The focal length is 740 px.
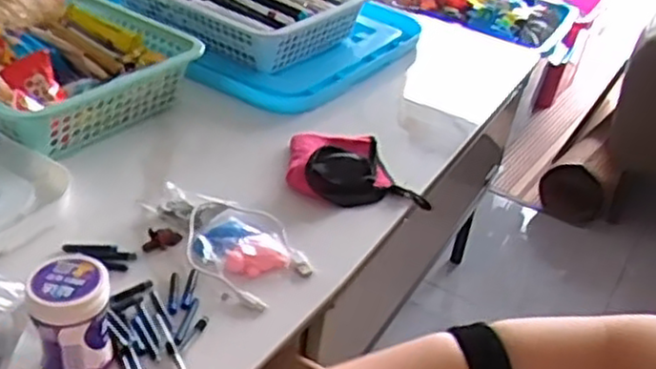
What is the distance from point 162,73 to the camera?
839 millimetres

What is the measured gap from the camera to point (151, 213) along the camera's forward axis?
70.9 centimetres

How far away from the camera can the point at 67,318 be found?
19.87 inches

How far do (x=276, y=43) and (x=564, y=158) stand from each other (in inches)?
31.68

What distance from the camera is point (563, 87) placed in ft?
6.645

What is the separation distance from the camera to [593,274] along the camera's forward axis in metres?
1.513

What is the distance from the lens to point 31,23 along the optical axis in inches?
36.49

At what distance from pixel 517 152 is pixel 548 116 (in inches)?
7.55

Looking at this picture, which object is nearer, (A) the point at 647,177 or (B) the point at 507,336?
(B) the point at 507,336

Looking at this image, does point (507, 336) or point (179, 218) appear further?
point (179, 218)

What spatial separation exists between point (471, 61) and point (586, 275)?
1.648 feet

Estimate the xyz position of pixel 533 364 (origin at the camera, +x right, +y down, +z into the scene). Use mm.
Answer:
(100, 88, 359)

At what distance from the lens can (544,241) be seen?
1.531m

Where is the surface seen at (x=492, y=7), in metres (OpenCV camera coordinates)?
(0.367, -0.396, 1.635)

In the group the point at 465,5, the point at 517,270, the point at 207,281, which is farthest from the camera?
the point at 465,5

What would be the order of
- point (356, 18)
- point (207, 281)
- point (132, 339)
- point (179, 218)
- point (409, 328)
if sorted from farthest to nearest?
point (409, 328) > point (356, 18) > point (179, 218) > point (207, 281) > point (132, 339)

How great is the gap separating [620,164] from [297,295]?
1032 mm

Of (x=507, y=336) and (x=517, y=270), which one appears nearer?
(x=507, y=336)

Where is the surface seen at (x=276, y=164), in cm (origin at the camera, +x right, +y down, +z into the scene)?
(-5.8, -2.2, 82.7)

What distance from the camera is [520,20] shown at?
5.357 ft

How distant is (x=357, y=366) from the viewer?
35.8 cm

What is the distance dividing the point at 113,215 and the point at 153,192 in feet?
0.198

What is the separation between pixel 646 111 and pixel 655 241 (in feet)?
0.936
